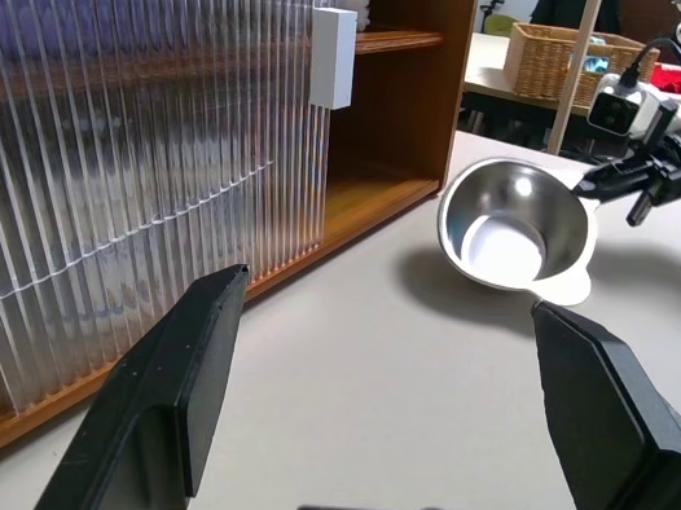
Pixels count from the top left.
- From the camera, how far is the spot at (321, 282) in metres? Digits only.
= 0.386
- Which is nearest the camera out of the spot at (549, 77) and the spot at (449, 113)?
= spot at (449, 113)
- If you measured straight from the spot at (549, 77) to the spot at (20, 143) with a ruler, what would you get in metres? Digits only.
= 1.034
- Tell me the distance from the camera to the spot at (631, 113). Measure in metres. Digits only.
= 0.419
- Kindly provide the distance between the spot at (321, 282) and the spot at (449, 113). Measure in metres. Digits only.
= 0.226
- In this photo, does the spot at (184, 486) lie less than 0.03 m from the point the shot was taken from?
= No
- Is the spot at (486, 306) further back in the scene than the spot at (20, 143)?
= Yes
